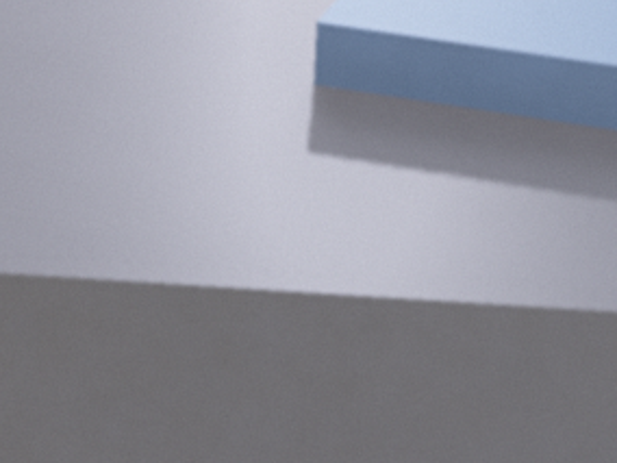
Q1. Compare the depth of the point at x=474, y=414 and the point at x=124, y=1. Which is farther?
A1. point at x=124, y=1

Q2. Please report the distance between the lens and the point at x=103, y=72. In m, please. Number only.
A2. 0.337

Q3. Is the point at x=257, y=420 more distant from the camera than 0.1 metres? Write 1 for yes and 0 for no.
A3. 1

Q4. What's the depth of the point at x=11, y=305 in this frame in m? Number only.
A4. 0.291

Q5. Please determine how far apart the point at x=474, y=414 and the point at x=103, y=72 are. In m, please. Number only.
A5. 0.066

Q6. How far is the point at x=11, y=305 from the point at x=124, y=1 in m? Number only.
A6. 0.075

